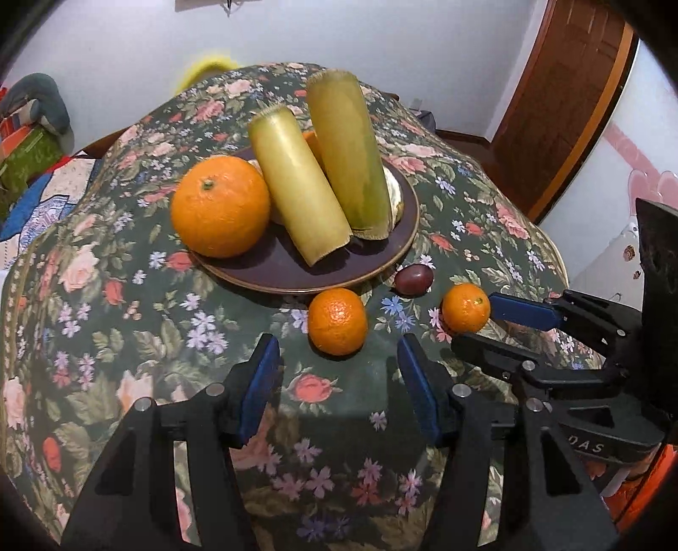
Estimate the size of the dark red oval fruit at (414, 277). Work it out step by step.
True size: about 2.1 cm
Opposite edges: (414, 264), (414, 296)
Size in pixels = 296 - 264 = 32 px
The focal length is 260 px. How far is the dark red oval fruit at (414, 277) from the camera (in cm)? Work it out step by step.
Distance = focal length * true size / size in pixels = 260 * 2.1 / 32 = 17.1 cm
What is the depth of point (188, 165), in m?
0.284
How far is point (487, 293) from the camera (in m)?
0.181
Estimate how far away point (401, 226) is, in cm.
19.5
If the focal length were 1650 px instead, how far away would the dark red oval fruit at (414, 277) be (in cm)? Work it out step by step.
Distance = focal length * true size / size in pixels = 1650 * 2.1 / 32 = 108.3 cm
